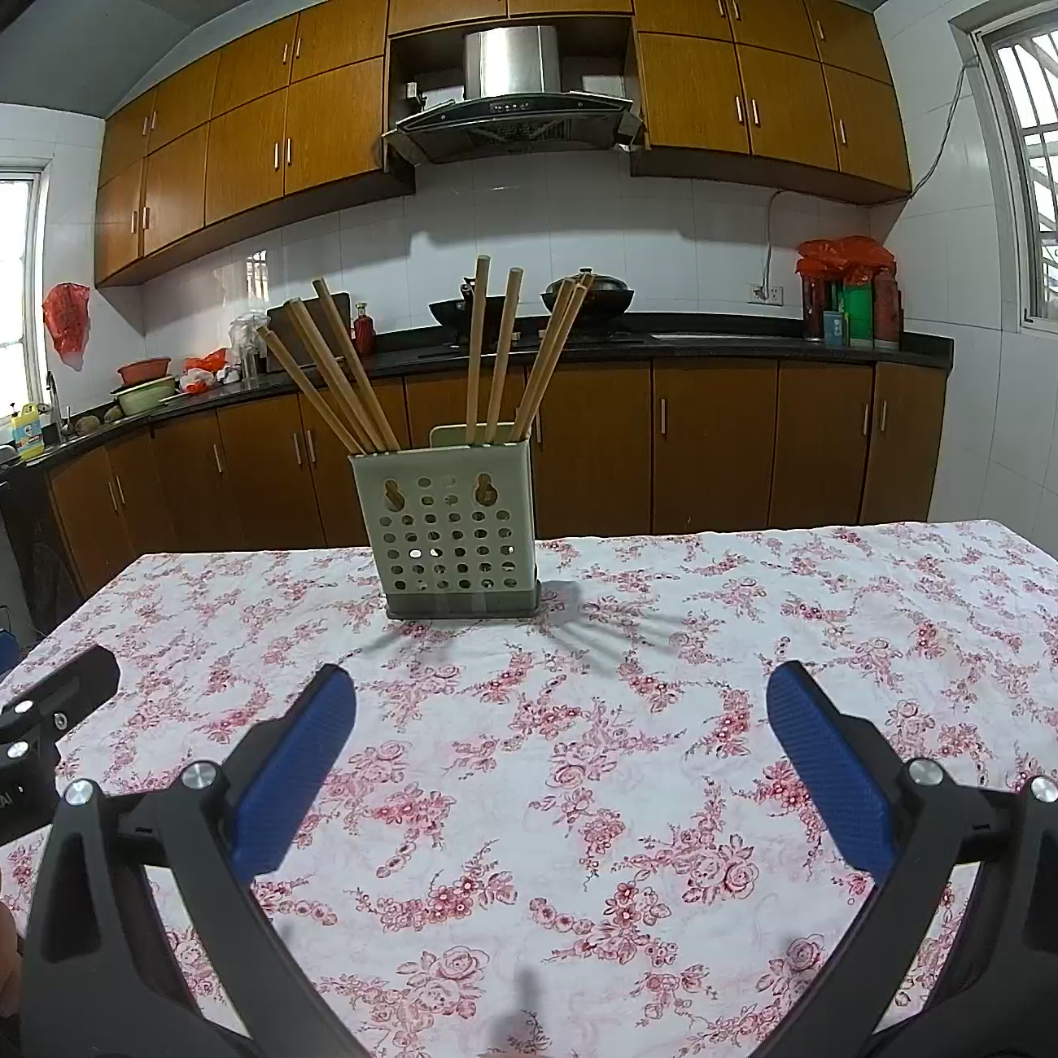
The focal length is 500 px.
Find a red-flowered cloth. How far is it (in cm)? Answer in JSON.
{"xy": [563, 839], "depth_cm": 21.4}
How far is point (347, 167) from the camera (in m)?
1.310
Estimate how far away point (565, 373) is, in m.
1.457
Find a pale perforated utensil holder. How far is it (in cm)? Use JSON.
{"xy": [450, 509], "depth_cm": 36.3}
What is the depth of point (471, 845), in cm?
21.1
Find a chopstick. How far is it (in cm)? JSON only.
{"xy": [504, 343], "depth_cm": 28.4}
